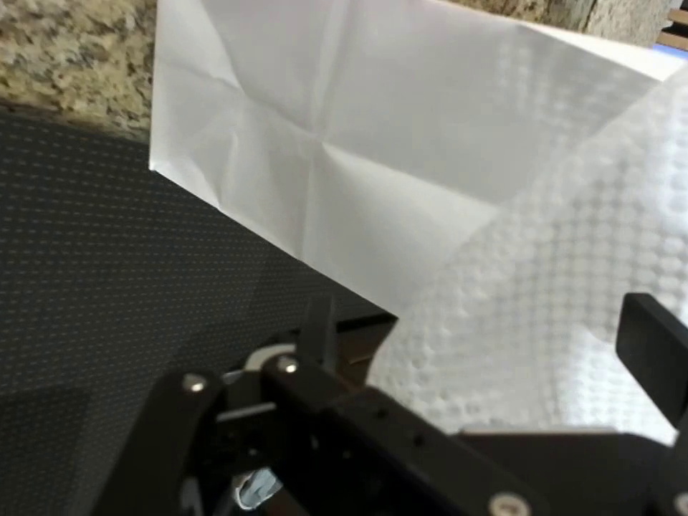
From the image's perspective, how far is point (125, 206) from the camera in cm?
124.3

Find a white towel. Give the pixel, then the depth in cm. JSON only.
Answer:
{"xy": [550, 287], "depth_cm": 16.6}

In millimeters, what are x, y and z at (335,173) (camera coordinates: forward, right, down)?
(248, -4, -40)

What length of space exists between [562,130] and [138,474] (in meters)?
0.172

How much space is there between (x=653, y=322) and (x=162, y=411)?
121 millimetres

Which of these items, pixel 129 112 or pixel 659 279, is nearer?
pixel 659 279

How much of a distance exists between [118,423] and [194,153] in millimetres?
1452

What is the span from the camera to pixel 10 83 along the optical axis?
277mm

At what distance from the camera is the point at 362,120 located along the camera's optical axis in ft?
0.756

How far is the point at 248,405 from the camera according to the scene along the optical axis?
11.3 cm

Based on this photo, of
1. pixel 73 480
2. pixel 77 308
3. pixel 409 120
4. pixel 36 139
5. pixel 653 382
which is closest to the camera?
pixel 653 382

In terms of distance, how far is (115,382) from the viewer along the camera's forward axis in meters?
1.471

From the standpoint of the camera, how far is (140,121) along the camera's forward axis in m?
0.337

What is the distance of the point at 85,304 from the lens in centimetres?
129.2

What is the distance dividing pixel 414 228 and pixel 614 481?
0.162 m

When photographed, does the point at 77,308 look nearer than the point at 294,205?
No

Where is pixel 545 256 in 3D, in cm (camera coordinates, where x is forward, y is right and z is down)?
(16.3, 6.4, -0.1)

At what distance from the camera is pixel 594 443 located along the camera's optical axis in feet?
0.295
